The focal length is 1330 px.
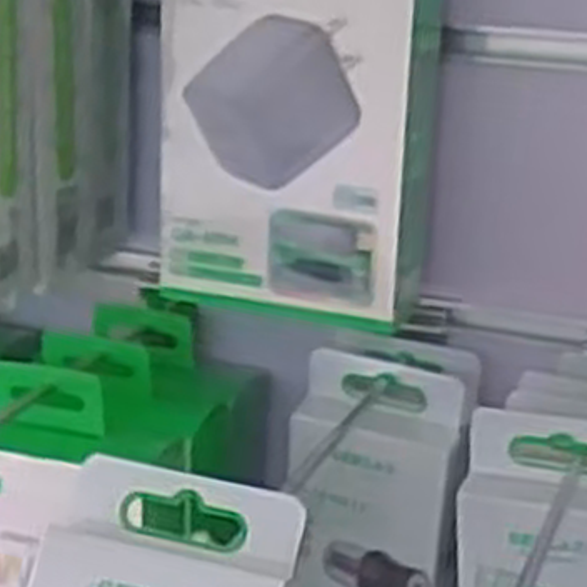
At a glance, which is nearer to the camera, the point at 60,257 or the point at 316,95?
the point at 316,95

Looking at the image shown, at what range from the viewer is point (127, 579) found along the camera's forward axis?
31.1 cm

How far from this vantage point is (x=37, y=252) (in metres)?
0.472

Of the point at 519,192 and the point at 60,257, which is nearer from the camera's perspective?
the point at 60,257

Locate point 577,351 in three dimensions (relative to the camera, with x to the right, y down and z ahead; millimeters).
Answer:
(105, 21, 491)

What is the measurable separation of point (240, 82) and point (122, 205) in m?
0.098

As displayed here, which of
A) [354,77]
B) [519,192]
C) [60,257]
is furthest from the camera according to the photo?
[519,192]

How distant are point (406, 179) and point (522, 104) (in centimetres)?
9.8

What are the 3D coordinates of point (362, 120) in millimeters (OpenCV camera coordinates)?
(23, -57, 443)

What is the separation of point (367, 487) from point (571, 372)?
8.5 cm

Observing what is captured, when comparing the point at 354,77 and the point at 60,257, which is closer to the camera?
the point at 354,77

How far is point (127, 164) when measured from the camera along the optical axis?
1.714ft

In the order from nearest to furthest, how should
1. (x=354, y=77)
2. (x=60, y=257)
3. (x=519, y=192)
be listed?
(x=354, y=77) < (x=60, y=257) < (x=519, y=192)

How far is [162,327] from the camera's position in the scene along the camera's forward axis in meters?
0.531

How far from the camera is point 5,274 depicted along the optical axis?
45.5cm

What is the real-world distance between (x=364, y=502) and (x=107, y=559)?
186 mm

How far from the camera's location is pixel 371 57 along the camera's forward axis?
435 mm

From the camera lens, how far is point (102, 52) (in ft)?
1.611

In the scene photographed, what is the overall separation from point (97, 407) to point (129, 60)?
5.32 inches

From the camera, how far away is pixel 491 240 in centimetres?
55.1

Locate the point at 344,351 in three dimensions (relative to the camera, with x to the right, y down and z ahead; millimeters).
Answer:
(19, 22, 500)

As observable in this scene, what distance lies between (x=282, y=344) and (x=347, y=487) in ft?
0.245

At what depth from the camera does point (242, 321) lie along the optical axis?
0.538m
